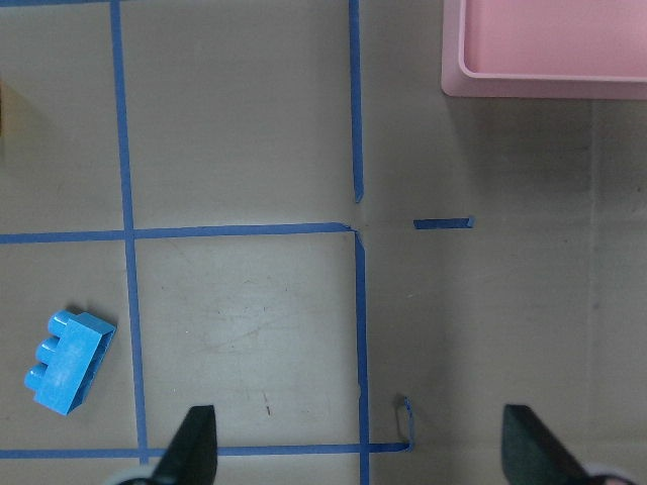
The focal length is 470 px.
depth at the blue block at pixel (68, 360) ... 470 millimetres.
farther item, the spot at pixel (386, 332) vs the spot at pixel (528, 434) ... The spot at pixel (386, 332).
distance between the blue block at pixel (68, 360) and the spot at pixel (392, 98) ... 420 millimetres.
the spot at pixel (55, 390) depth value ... 473 millimetres.
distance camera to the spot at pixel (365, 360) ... 497 millimetres.
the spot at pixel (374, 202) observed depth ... 483 millimetres.
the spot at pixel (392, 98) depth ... 474 millimetres.
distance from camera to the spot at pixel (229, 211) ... 487 millimetres.
